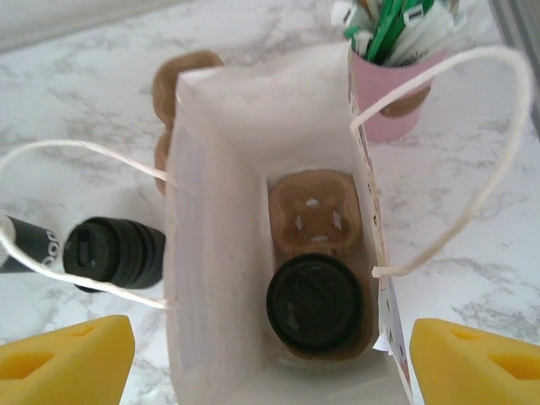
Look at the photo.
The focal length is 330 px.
the white paper bag at <215, 210> separation from fingertips	0.178m
the takeout coffee at <313, 302> left-right relation to gripper	Right
left or right the brown cardboard carrier at <313, 217>	Right
